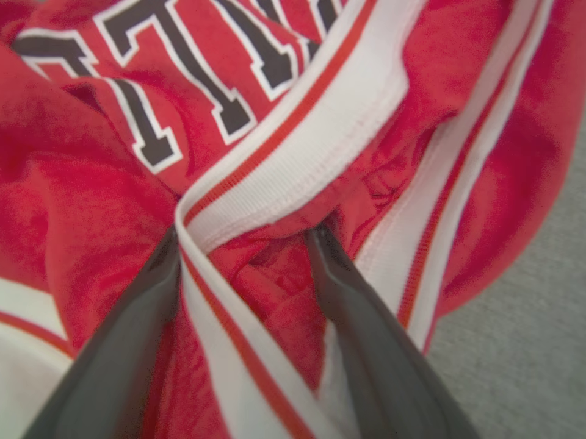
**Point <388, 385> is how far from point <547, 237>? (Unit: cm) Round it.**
10

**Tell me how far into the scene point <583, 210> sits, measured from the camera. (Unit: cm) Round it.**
13

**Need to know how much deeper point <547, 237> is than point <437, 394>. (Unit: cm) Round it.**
6

